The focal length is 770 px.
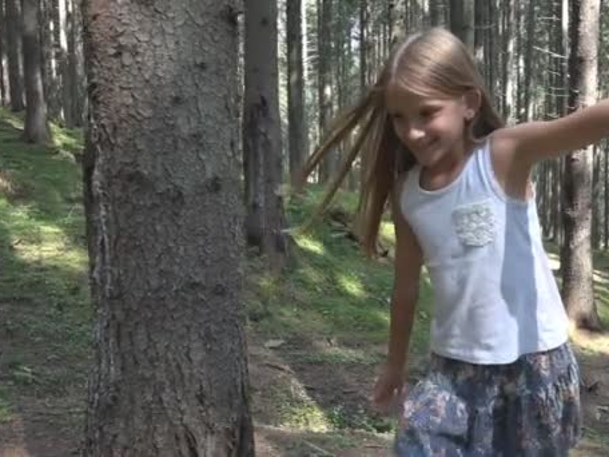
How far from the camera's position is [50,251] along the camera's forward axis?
901 centimetres

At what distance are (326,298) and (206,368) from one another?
666cm

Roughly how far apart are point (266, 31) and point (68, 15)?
2024 cm

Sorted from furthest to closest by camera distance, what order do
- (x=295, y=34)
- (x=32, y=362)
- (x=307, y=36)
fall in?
(x=307, y=36)
(x=295, y=34)
(x=32, y=362)

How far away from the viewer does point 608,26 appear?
1223 inches

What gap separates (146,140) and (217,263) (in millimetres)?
486

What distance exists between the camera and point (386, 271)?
445 inches

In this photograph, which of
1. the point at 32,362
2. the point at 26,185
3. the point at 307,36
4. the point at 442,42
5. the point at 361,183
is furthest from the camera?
the point at 307,36

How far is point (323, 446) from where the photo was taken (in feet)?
14.0

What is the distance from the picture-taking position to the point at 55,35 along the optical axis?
31852mm

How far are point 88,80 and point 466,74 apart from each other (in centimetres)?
129

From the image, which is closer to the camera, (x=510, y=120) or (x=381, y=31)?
(x=510, y=120)

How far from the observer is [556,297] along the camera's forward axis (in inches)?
88.1

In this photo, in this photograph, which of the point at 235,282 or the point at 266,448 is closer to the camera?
the point at 235,282

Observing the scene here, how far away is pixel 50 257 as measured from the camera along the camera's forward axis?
28.9 feet

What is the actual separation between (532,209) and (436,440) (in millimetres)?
708

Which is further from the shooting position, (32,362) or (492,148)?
(32,362)

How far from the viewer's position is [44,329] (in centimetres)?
671

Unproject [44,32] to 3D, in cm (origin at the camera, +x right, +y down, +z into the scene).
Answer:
(-959, -724, 2899)

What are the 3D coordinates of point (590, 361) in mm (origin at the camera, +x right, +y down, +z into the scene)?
(3320, 1541, 8761)

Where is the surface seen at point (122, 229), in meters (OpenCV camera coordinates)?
(-0.61, 0.00, 2.60)

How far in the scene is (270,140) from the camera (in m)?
8.73

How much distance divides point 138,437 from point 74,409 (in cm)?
233
